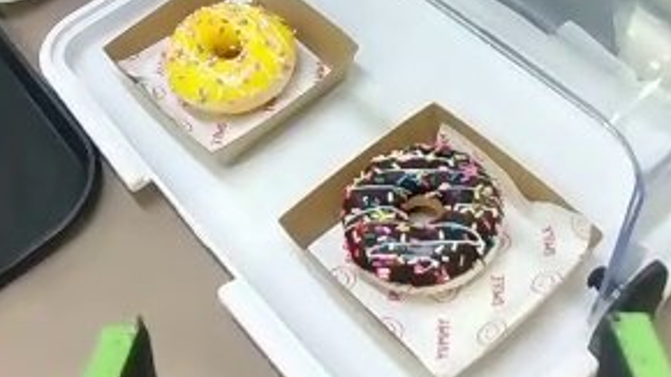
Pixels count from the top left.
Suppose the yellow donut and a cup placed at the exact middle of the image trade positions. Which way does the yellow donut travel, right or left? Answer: right
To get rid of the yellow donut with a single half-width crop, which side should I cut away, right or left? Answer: left
